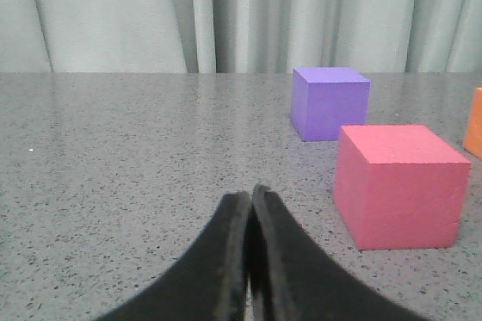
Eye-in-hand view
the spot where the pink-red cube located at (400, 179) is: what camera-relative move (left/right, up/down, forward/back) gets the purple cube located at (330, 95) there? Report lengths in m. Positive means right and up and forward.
0.010, -0.057, -0.156
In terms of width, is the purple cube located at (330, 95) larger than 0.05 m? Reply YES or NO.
YES.
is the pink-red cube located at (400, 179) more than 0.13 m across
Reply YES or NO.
NO.
